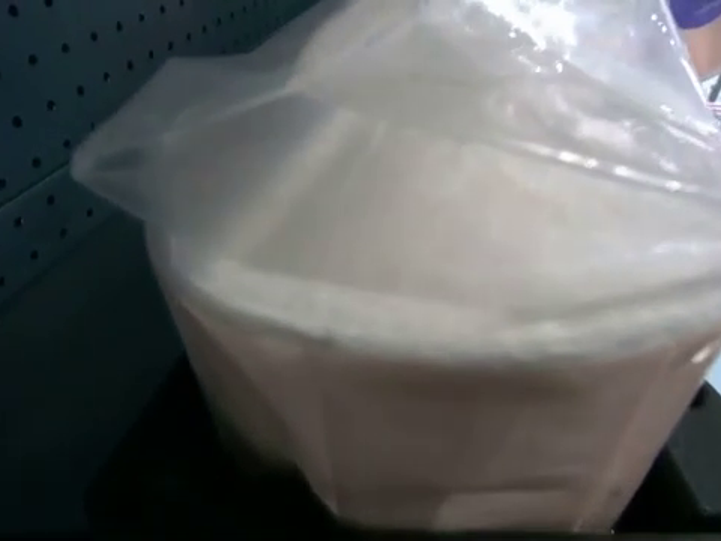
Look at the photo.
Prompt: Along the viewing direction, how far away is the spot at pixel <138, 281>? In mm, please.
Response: 322 millimeters

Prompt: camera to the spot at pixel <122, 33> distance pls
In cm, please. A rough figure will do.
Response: 34 centimeters

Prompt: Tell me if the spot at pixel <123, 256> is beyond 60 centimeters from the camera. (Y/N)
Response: N

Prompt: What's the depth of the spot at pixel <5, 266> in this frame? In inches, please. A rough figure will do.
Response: 11 inches

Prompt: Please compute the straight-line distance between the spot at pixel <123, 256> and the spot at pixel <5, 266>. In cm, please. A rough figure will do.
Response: 7 centimeters

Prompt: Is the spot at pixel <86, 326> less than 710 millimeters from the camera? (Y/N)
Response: Y

